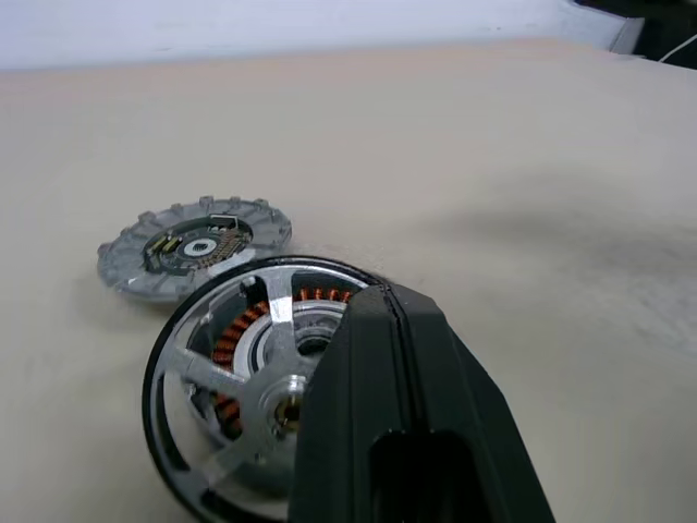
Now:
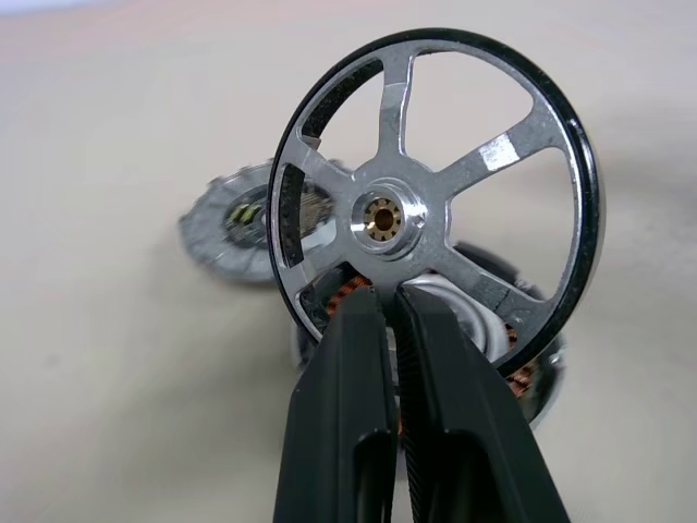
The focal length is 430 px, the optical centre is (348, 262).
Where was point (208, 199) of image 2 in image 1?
[134, 231]
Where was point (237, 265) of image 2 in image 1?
[146, 287]
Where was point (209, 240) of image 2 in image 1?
[125, 266]
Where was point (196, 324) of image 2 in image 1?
[103, 348]
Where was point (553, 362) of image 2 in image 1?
hidden
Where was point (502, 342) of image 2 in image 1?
hidden
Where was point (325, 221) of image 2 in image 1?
[240, 251]
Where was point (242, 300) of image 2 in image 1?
[154, 327]
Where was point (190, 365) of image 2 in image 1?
[87, 388]
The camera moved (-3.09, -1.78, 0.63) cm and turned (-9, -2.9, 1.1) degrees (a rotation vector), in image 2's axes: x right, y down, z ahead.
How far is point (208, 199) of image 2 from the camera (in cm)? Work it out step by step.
In image 1: (134, 231)
Lens distortion: small
Corrected for the turn = (134, 231) rotated by (9, 2.9, -1.1) degrees = (155, 167)
Disparity in x = 155 - 208 = -53 px
Pixels from centre = 155 - 348 = -193 px
Depth = (focal length × move right - pixels from centre × move ahead) / disparity = (430 × (-3.09) - (-193) × 0.63) / (-53) = (-1328.7 - (-121.59)) / (-53) = -1207.11 / (-53) = 22.8 cm
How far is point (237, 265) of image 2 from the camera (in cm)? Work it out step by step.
In image 1: (146, 287)
Lens distortion: small
Corrected for the turn = (146, 287) rotated by (9, 2.9, -1.1) degrees = (171, 223)
Disparity in x = 171 - 237 = -66 px
Pixels from centre = 171 - 348 = -177 px
Depth = (focal length × move right - pixels from centre × move ahead) / disparity = (430 × (-3.09) - (-177) × 0.63) / (-66) = (-1328.7 - (-111.51)) / (-66) = -1217.19 / (-66) = 18.4 cm
